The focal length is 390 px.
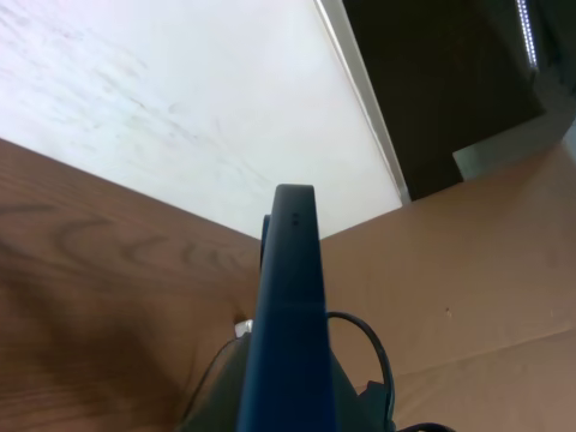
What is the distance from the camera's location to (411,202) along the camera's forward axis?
1.059 meters

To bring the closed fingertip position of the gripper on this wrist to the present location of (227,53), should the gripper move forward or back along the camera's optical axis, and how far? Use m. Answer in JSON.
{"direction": "forward", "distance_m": 0.309}

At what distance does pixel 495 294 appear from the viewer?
91.9 cm

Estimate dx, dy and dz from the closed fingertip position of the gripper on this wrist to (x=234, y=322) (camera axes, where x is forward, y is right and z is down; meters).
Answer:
(0.633, -0.099, 0.165)

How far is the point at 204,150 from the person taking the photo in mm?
556

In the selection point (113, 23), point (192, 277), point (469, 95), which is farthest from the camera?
point (469, 95)

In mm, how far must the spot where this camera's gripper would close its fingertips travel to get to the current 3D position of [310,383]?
36

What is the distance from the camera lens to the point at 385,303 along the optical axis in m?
1.019

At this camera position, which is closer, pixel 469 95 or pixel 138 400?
pixel 138 400

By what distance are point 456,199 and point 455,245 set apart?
0.120 m

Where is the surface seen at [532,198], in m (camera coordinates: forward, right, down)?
(0.933, 0.588, -0.042)

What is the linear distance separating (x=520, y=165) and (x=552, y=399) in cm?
53.7

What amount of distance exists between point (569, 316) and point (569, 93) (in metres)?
0.488

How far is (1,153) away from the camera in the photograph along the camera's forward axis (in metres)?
0.414

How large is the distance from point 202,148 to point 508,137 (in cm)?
80.2

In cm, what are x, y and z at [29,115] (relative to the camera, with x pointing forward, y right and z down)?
(40.2, -26.9, -10.4)

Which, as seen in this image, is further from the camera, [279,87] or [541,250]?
[541,250]

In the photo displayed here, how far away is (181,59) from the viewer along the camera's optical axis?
0.394 m

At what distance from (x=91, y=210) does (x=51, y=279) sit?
11.9 cm

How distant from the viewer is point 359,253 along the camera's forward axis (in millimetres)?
1083

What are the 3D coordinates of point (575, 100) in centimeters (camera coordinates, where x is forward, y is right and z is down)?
(87.7, 65.2, -26.3)

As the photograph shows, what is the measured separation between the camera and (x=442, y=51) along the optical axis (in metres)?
0.588

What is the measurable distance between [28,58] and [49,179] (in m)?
0.160

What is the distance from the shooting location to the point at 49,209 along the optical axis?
44.3cm

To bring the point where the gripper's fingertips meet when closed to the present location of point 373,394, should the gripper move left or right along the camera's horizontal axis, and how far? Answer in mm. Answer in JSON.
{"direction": "right", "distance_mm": 49}

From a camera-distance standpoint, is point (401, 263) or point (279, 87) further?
point (401, 263)

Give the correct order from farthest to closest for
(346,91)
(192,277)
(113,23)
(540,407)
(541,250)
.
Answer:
(541,250), (540,407), (192,277), (346,91), (113,23)
